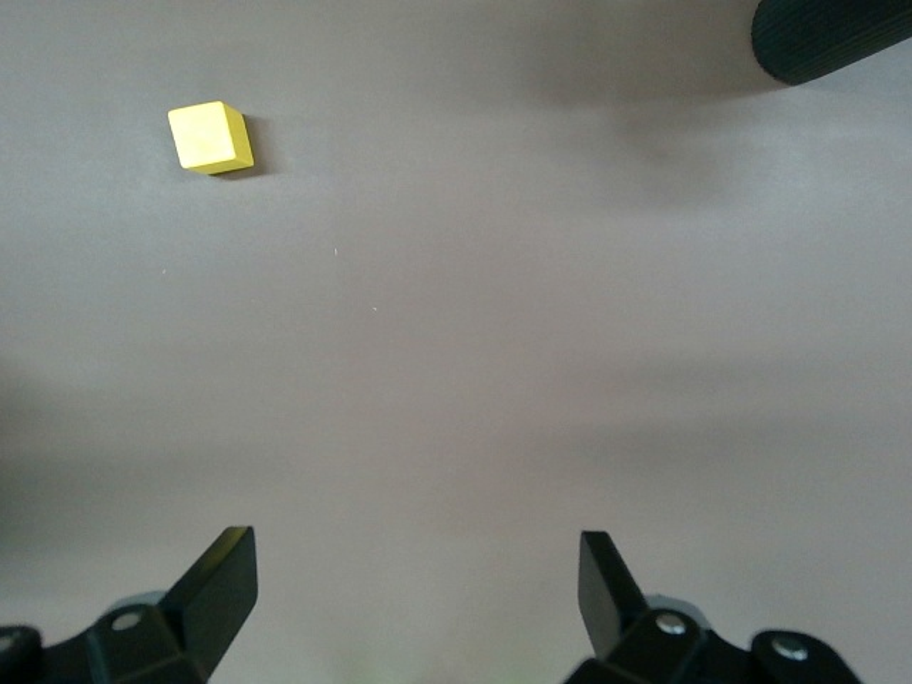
Homework: given the wrist camera view, must the robot's hand move up or down to point directly at the block?

Direction: up.

Lateral offset, tool tip to the block? Roughly is fine.

Best guess: 0.20 m left.

How deep is the block relative to the fingertips, in the gripper's pointing direction? Roughly is fine.

Around 0.34 m to go.

